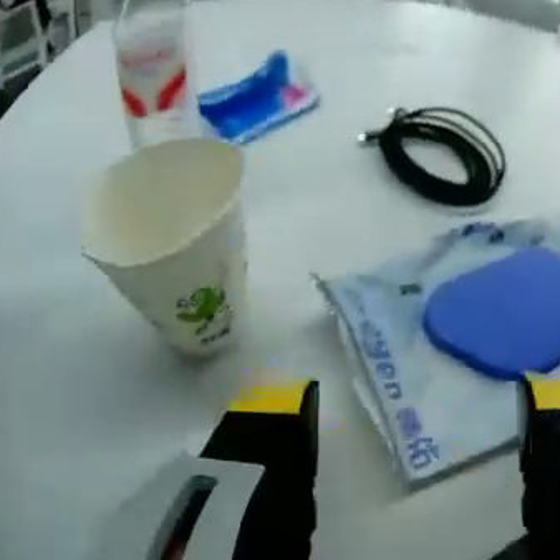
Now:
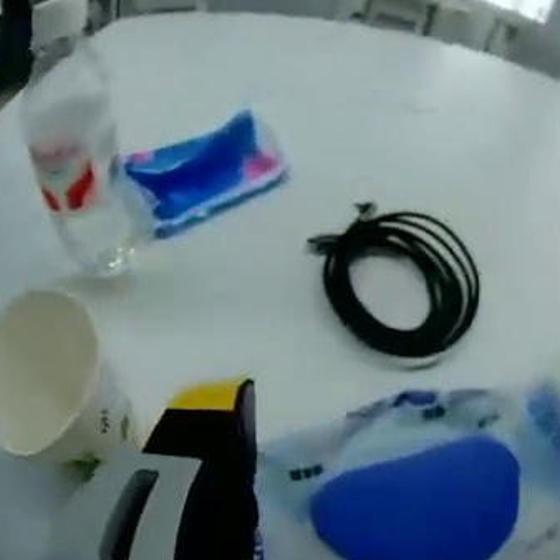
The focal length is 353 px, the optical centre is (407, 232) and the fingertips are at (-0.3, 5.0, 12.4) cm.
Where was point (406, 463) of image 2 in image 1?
[487, 271]
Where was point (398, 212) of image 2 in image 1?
[428, 108]
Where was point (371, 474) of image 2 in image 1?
[462, 283]
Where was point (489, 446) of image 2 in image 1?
[548, 256]
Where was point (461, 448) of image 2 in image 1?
[526, 258]
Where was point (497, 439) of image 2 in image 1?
[551, 251]
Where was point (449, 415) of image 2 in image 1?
[508, 238]
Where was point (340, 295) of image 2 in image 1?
[399, 164]
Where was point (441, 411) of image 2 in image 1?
[501, 235]
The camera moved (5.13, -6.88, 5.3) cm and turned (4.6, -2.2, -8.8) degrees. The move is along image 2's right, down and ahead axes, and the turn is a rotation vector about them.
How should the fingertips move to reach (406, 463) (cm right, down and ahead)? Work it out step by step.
In image 1: (487, 271)
Lens distortion: too large to triangulate
Depth ~ 15.1 cm
Right of the camera ~ -0.1 cm
Down from the camera ~ 11.7 cm
From the fingertips = (right, down, depth) - fingertips = (-0.1, 11.7, 15.1) - (-0.3, 5.0, 12.4) = (0.2, 6.7, 2.7) cm
Between the fingers? no
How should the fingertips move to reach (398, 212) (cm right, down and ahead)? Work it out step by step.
In image 1: (428, 108)
Lens distortion: too large to triangulate
Depth ~ 29.4 cm
Right of the camera = (x - centre x) * depth / focal length = (398 - 407) * 29.4 / 353 = -0.7 cm
Down from the camera = (y - centre y) * depth / focal length = (212 - 232) * 29.4 / 353 = -1.7 cm
From the fingertips = (right, down, depth) - fingertips = (-0.7, -1.7, 29.4) - (-0.3, 5.0, 12.4) = (-0.4, -6.7, 17.0) cm
Between the fingers? no
